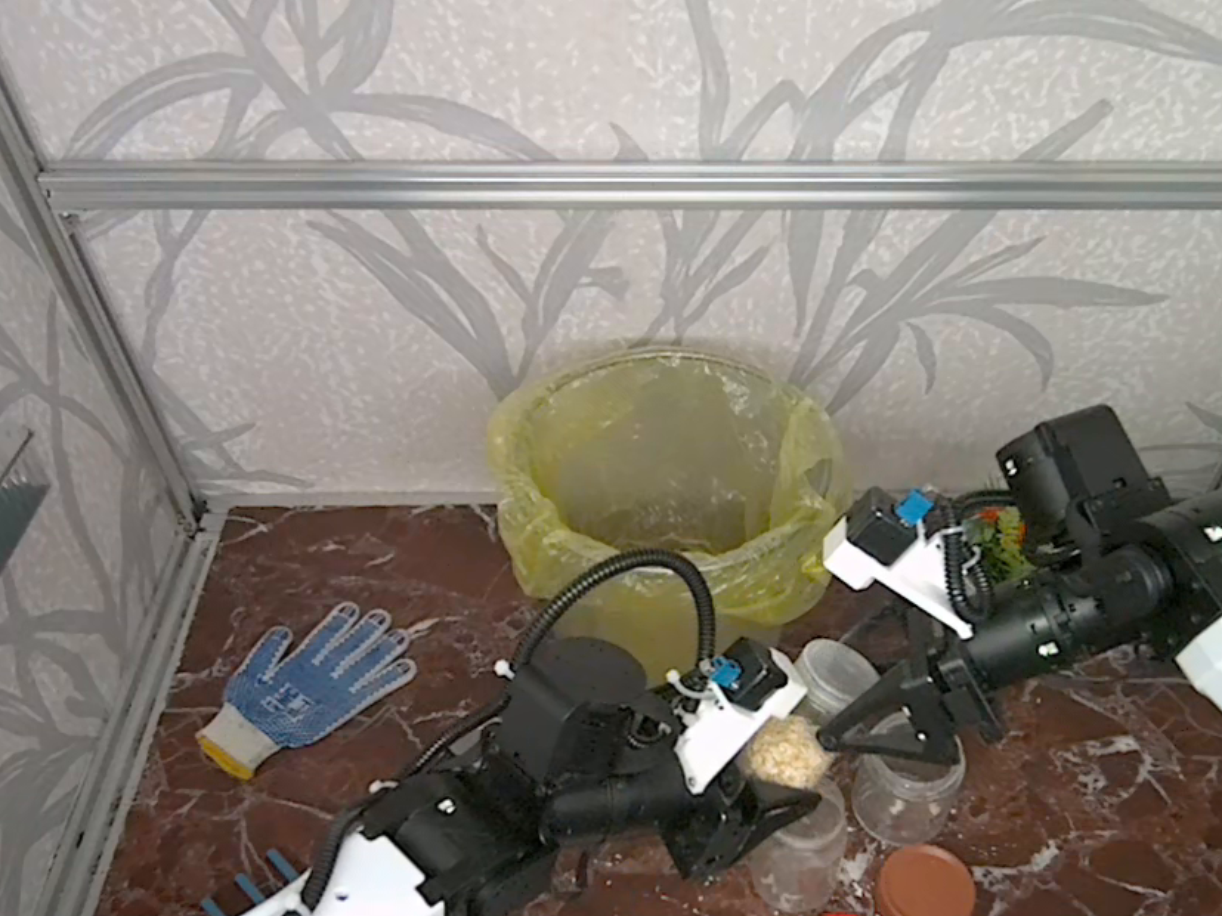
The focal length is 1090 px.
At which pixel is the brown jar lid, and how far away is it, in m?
(924, 896), 0.921 m
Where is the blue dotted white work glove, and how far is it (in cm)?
(281, 699), 105.9 cm
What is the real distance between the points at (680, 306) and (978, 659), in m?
0.601
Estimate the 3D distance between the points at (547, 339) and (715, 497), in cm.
24.7
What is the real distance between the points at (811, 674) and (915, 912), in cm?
36.2
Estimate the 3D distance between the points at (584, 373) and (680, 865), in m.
0.462
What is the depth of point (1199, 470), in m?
1.244
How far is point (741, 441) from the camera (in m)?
0.965
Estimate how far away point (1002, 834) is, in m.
0.976
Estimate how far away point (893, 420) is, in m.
1.195
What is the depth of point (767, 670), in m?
0.611
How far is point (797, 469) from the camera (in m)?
0.846
